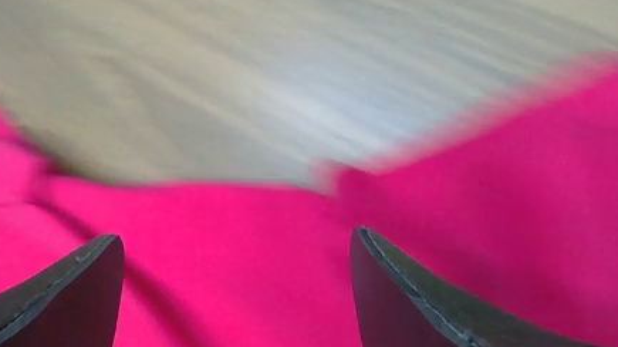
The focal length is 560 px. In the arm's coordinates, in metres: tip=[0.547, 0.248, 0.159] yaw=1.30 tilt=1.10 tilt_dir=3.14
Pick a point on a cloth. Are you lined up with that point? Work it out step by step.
Cloth: at (559, 208)
Spot straight below the gripper: (365, 248)
Error right in the picture ≈ 0.078 m
Error up in the picture ≈ 0.013 m
Picture right, in the arm's axes = (cos(yaw), sin(yaw)) = (cos(1.30), sin(1.30)) = (0.267, 0.964)
Picture up, in the arm's axes = (-sin(yaw), cos(yaw)) = (-0.964, 0.267)
Move = error right * picture right + error up * picture up = 0.078 * (0.267, 0.964) + 0.013 * (-0.964, 0.267) = (0.008, 0.079) m
New position = tip + move = (0.547, 0.248) + (0.008, 0.079) = (0.555, 0.327) m
Distance to move = sqrt(0.008^2 + 0.079^2) = 0.079 m
Lined up (within 0.02 m)? 0.079 >= 0.02, so no
